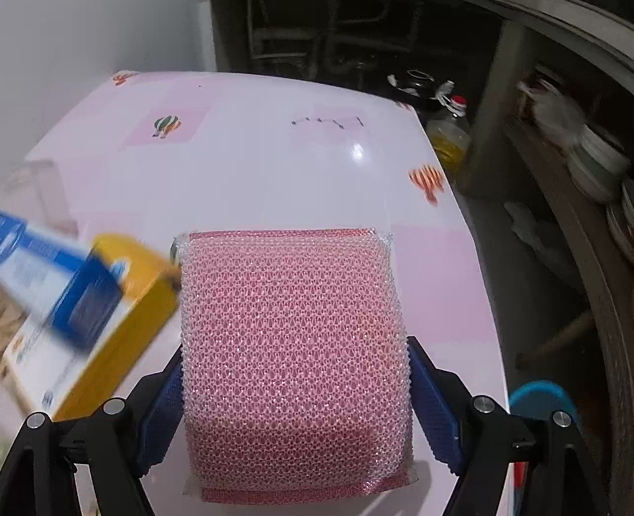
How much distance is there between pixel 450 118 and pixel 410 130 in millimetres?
648

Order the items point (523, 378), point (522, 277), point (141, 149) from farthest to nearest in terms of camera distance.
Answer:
point (522, 277) > point (523, 378) > point (141, 149)

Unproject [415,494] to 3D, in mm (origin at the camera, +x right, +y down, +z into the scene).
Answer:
(55, 125, 119)

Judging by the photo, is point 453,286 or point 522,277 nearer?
point 453,286

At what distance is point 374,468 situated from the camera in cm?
8.3

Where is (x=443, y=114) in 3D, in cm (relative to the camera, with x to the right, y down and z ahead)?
(40.8, -45.8, 83.5)

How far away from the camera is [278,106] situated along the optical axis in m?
0.341

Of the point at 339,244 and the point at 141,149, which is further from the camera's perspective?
the point at 141,149

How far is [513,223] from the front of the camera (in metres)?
0.926

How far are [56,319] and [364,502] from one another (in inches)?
6.89

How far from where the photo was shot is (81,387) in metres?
0.114

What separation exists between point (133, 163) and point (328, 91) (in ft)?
0.888

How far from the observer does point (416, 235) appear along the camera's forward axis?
0.741 ft

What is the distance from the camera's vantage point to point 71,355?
0.118 m

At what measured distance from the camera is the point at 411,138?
31.7 centimetres

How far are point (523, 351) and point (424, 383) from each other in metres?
0.797

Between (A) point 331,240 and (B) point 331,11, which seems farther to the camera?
(B) point 331,11

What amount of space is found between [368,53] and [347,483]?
4.645ft

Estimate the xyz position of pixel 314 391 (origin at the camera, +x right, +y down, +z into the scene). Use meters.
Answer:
(0.000, 0.042, 0.089)

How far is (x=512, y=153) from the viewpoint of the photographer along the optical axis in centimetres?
81.4

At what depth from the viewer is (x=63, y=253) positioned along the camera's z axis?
115 mm

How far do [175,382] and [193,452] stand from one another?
0.082 feet

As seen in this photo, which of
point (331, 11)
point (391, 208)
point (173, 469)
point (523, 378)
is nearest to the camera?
point (173, 469)
